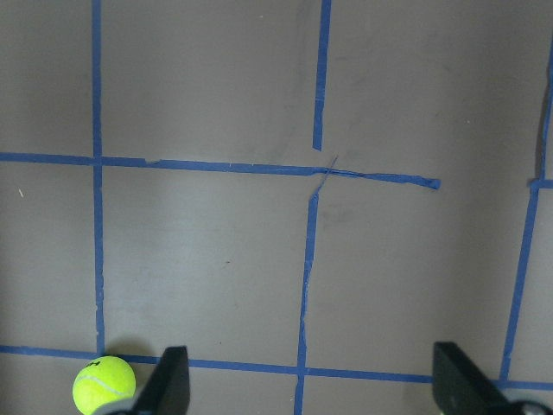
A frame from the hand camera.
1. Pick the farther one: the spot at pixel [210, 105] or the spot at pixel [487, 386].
The spot at pixel [210, 105]
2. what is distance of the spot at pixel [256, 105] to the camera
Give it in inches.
About 16.9 in
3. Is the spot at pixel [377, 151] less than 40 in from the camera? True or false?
True
